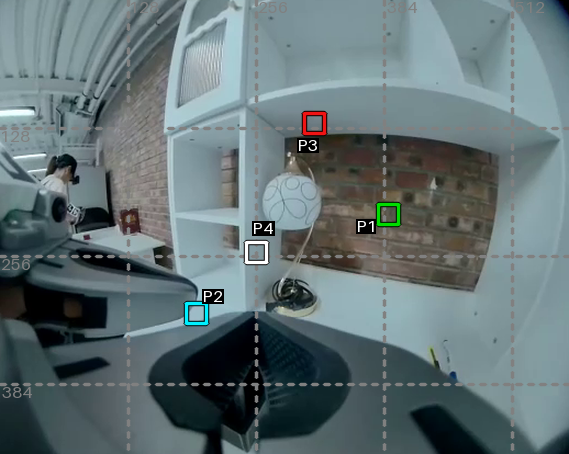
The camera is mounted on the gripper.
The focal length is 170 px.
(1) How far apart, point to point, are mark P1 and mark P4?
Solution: 0.438 m.
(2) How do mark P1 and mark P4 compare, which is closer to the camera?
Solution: Mark P4.
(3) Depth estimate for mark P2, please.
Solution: 0.380 m.
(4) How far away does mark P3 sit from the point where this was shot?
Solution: 0.398 m.
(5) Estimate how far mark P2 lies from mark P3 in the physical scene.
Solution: 0.603 m.
